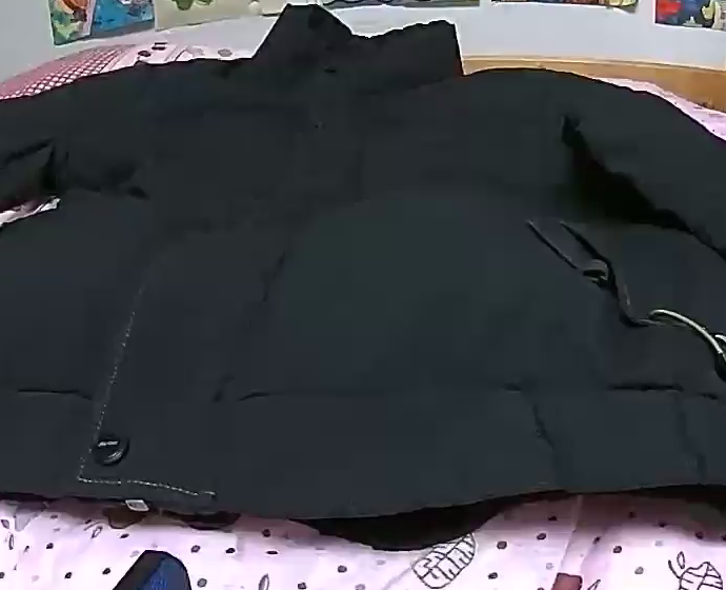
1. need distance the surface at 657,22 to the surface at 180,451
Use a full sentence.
In the real scene, the surface at 657,22 and the surface at 180,451 are separated by 98 centimeters, point to point.
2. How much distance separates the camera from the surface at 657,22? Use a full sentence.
The estimated depth of the surface at 657,22 from the camera is 89 centimeters.
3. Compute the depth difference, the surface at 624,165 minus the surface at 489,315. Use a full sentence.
From the viewpoint, the surface at 624,165 is farther than the surface at 489,315 by approximately 14 centimeters.
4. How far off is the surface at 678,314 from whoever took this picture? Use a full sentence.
The camera depth at the surface at 678,314 is 23 centimeters.
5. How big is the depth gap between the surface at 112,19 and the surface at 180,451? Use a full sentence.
The surface at 112,19 sits deeper in the scene than the surface at 180,451, by 96 centimeters.
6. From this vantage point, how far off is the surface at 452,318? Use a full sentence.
Relative to the camera, the surface at 452,318 sits at a depth of 25 centimeters.
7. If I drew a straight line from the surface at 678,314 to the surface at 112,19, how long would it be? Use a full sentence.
The distance separating the surface at 678,314 and the surface at 112,19 is roughly 128 centimeters.
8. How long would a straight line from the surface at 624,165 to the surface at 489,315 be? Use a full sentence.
The vector from the surface at 624,165 to the surface at 489,315 has a length of 20 centimeters.
